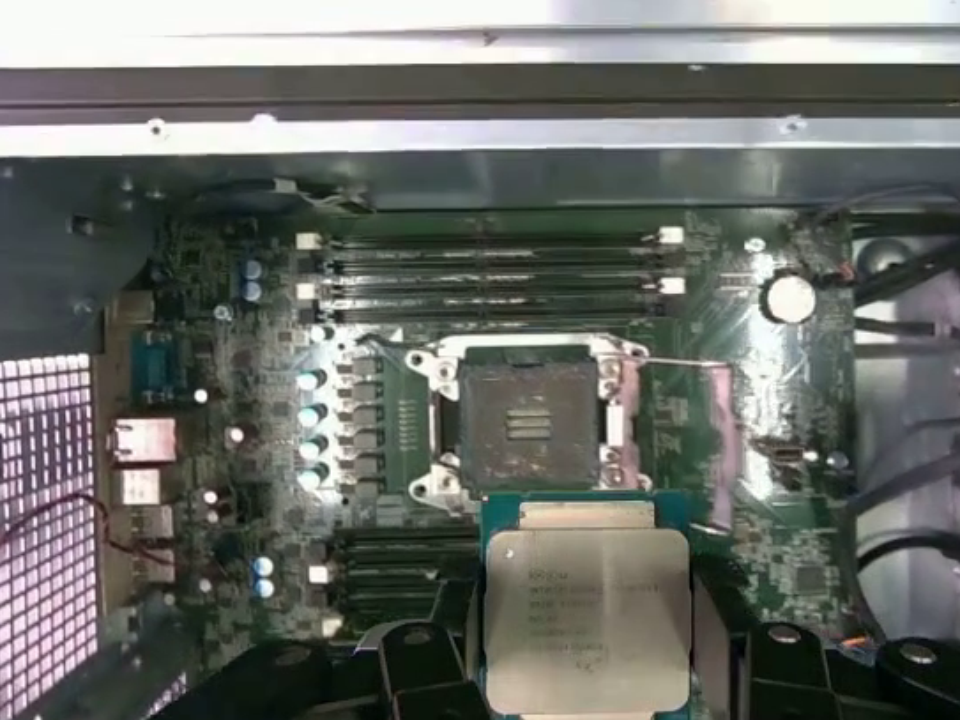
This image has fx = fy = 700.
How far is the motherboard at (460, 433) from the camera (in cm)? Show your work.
True span ≈ 30.5 cm
Endpoints: (115, 447), (852, 419)
Span in the image = sqrt((852 - 115)^2 + (447 - 419)^2) = 738 px
Depth = focal length * true span / span in the image = 700 * 30.5 / 738 = 28.9 cm
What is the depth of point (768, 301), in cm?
30.3
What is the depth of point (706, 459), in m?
0.306
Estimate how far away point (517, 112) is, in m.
0.153
